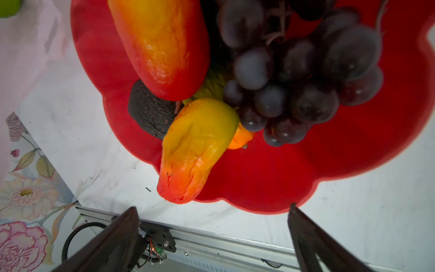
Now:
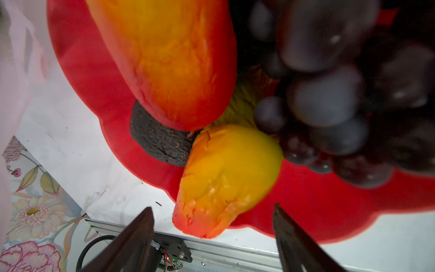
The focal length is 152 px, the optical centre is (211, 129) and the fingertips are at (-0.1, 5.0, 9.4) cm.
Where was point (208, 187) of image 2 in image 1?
[182, 139]
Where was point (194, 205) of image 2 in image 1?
[172, 159]
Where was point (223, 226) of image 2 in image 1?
[195, 182]
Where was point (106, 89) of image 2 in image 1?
[111, 72]
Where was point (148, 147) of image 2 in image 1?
[141, 121]
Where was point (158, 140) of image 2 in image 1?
[150, 115]
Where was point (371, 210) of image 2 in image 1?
[314, 179]
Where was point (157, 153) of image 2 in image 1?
[148, 127]
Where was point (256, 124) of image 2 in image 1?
[223, 99]
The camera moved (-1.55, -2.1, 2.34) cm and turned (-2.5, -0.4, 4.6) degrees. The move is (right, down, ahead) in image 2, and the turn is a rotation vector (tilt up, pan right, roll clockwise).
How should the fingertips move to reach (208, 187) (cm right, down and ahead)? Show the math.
Same point in image 1: (182, 139)
Lens distortion: small
Without the rotation = (182, 139) rotated by (2.5, 0.4, -4.6) degrees = (184, 135)
Shift in y = 135 - 187 = -52 px
Pixels from centre = 135 - 129 = 6 px
Depth = (focal length * move down - pixels from centre * move ahead) / shift = (152 * (-2.1) - 6 * 2.34) / (-52) = (-319.2 - 14.04) / (-52) = -333.24 / (-52) = 6.4 cm
Right of the camera = (x - centre x) * depth / focal length = (208 - 211) * 6.4 / 152 = -0.1 cm
Down from the camera = (y - centre y) * depth / focal length = (187 - 129) * 6.4 / 152 = 2.4 cm
From the fingertips = (right, down, depth) - fingertips = (-0.1, 2.4, 6.4) - (-0.1, 5.0, 9.4) = (0.0, -2.6, -3.0) cm
Between the fingers? no
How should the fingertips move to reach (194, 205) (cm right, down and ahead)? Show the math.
Same point in image 1: (172, 159)
Lens distortion: small
Without the rotation = (172, 159) rotated by (2.5, 0.4, -4.6) degrees = (176, 155)
Shift in y = 155 - 205 = -50 px
Pixels from centre = 155 - 129 = 26 px
Depth = (focal length * move down - pixels from centre * move ahead) / shift = (152 * (-2.1) - 26 * 2.34) / (-50) = (-319.2 - 60.84) / (-50) = -380.04 / (-50) = 7.6 cm
Right of the camera ≈ -0.8 cm
Down from the camera ≈ 3.6 cm
From the fingertips = (right, down, depth) - fingertips = (-0.8, 3.6, 7.6) - (-0.1, 5.0, 9.4) = (-0.7, -1.4, -1.8) cm
Between the fingers? no
